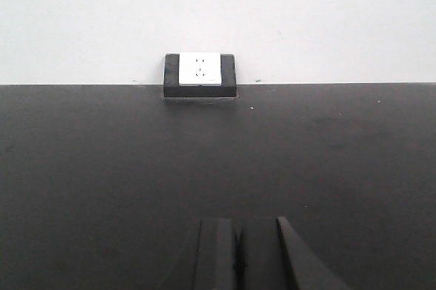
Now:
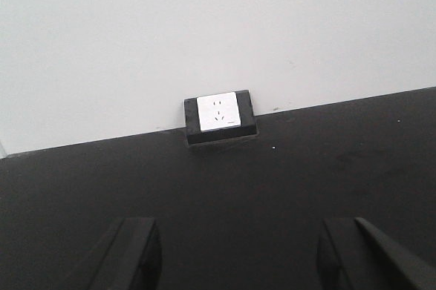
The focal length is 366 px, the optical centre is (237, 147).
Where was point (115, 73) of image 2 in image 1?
[98, 13]
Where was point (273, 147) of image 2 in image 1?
[251, 107]
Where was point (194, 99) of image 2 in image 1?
[177, 54]
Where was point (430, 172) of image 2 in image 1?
[406, 140]
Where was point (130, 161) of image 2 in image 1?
[99, 102]
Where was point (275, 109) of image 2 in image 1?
[258, 80]
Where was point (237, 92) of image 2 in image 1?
[222, 54]
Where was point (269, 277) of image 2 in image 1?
[230, 202]
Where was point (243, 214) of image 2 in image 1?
[211, 152]
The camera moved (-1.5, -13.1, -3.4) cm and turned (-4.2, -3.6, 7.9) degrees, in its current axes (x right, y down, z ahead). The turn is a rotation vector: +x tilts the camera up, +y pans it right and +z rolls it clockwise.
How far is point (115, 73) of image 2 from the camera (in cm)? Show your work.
Match in image 1: (98, 13)
Lens distortion: small
Without the rotation = (98, 13) rotated by (4.2, 3.6, -7.9) degrees = (101, 5)
Parallax in y = 5 - 73 = -68 px
Pixels from centre = 5 - 147 = -142 px
Depth = (focal length * move down - pixels from centre * move ahead) / parallax = (366 * (-13.1) - (-142) * (-3.4)) / (-68) = (-4794.6 - 482.8) / (-68) = -5277.4 / (-68) = 77.6 cm
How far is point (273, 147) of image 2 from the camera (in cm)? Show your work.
Match in image 1: (251, 107)
Lens distortion: small
Without the rotation = (251, 107) rotated by (4.2, 3.6, -7.9) degrees = (267, 76)
Parallax in y = 76 - 147 = -71 px
Pixels from centre = 76 - 147 = -71 px
Depth = (focal length * move down - pixels from centre * move ahead) / parallax = (366 * (-13.1) - (-71) * (-3.4)) / (-71) = (-4794.6 - 241.4) / (-71) = -5036 / (-71) = 70.9 cm
